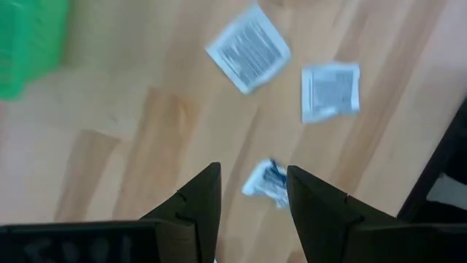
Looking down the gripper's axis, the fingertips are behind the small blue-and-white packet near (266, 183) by 4 in.
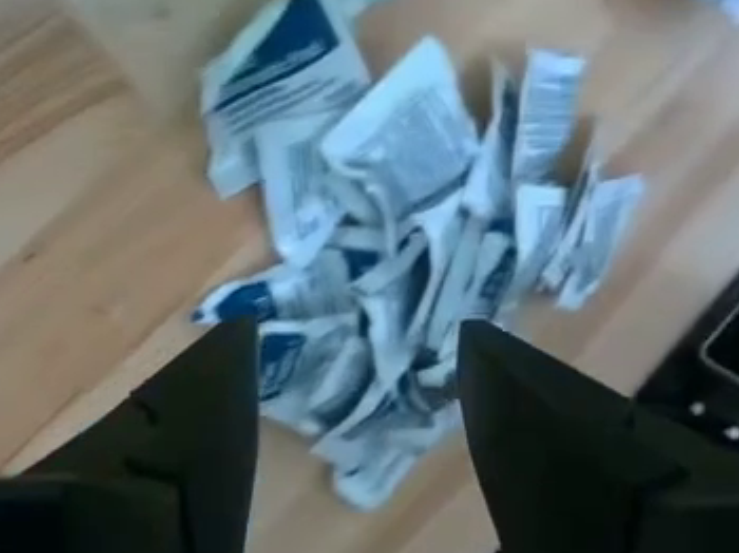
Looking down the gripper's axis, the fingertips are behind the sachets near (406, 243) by 3 in.
